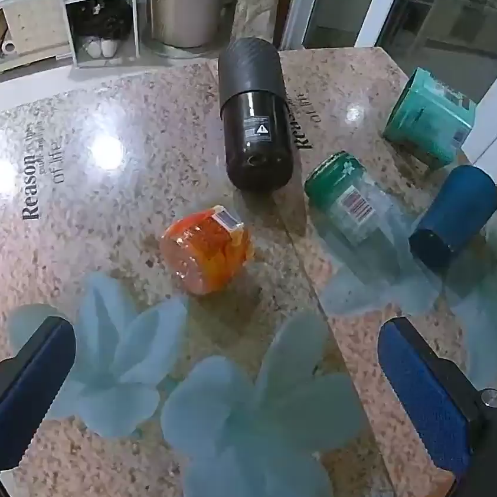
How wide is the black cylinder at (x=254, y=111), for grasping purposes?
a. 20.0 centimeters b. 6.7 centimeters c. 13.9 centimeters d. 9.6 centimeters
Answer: b
